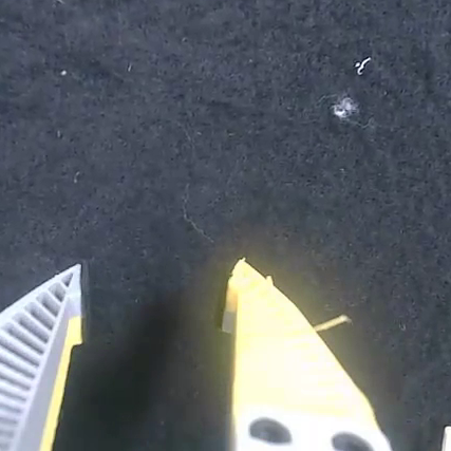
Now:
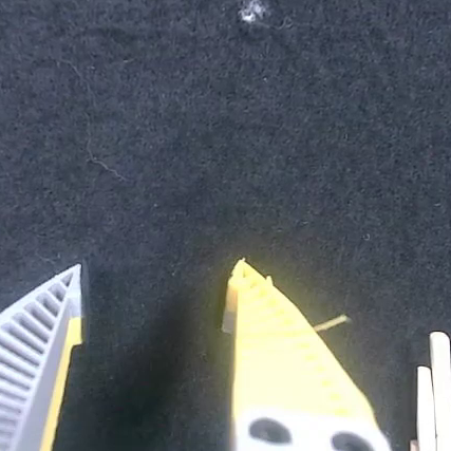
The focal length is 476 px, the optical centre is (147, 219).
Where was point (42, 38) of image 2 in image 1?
[162, 100]
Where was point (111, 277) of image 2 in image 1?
[178, 326]
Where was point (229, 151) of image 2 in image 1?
[301, 227]
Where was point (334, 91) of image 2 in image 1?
[399, 188]
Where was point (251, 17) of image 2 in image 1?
[342, 111]
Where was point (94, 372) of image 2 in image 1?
[146, 413]
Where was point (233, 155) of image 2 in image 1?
[304, 232]
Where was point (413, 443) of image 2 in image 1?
out of view
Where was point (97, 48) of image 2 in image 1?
[207, 116]
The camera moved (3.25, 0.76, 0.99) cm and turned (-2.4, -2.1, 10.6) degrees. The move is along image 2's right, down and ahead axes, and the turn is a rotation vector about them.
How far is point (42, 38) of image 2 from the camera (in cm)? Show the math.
Match in image 1: (162, 100)
Lens distortion: small
With the camera's turn undone = (162, 100) rotated by (2.4, 2.1, -10.6) degrees = (155, 76)
Parallax in x = 155 - 42 = 113 px
Pixels from centre = 155 - 147 = 8 px
Depth = (focal length × move right - pixels from centre × move ahead) / parallax = (476 × 3.25 - 8 × 0.99) / 113 = (1547 - 7.92) / 113 = 1539.08 / 113 = 13.6 cm
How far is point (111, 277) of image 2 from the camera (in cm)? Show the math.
Match in image 1: (178, 326)
Lens distortion: small
With the camera's turn undone = (178, 326) rotated by (2.4, 2.1, -10.6) degrees = (212, 297)
Parallax in x = 212 - 111 = 101 px
Pixels from centre = 212 - 147 = 65 px
Depth = (focal length × move right - pixels from centre × move ahead) / parallax = (476 × 3.25 - 65 × 0.99) / 101 = (1547 - 64.35) / 101 = 1482.65 / 101 = 14.7 cm
